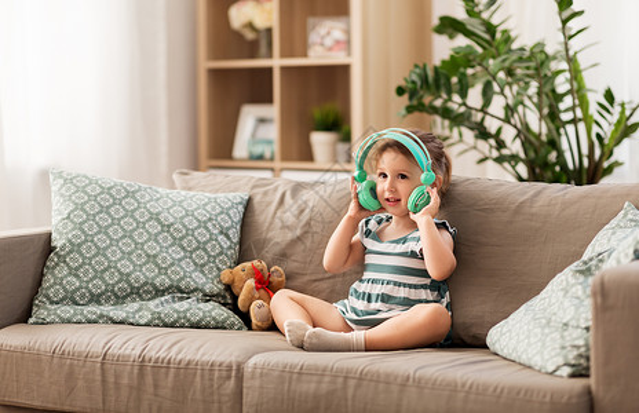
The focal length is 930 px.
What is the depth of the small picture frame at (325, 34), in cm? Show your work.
Endpoints: (307, 37), (349, 37)
Actual size ≈ 17.7 cm
Apparent size = 349 - 307 = 42 px
Depth = focal length × actual size / apparent size = 930 × 17.7 / 42 = 391.9 cm
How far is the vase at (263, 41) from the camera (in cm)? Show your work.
Endpoints: (264, 28), (264, 58)
Actual size ≈ 13.4 cm
Apparent size = 58 - 28 = 30 px
Depth = focal length × actual size / apparent size = 930 × 13.4 / 30 = 415.4 cm
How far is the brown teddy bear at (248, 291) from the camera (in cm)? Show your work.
Endpoints: (256, 259), (256, 330)
Actual size ≈ 19.0 cm
Apparent size = 330 - 259 = 71 px
Depth = focal length × actual size / apparent size = 930 × 19.0 / 71 = 248.9 cm
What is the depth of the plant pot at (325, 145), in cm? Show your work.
Endpoints: (323, 131), (323, 165)
Actual size ≈ 14.6 cm
Apparent size = 165 - 131 = 34 px
Depth = focal length × actual size / apparent size = 930 × 14.6 / 34 = 399.4 cm
